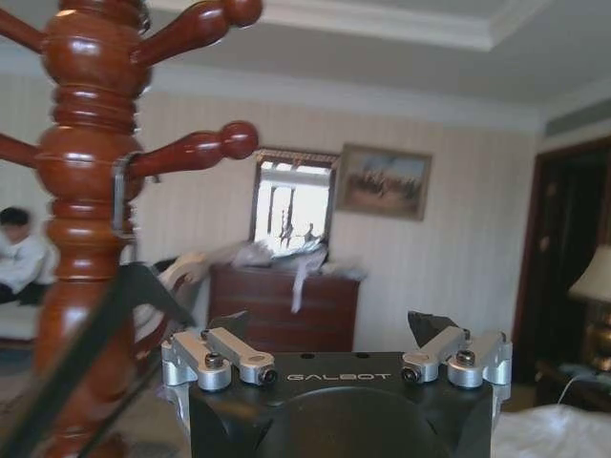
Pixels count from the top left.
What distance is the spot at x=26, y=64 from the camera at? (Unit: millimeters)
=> 3251 mm
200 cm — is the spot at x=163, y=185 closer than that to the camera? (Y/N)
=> N
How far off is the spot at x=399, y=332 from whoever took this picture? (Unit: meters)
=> 3.480 m
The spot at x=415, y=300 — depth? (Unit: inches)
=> 136.7 in
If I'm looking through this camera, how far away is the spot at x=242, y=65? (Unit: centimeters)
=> 314.3 cm
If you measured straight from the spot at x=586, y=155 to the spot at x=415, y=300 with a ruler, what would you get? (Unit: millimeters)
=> 1788 mm
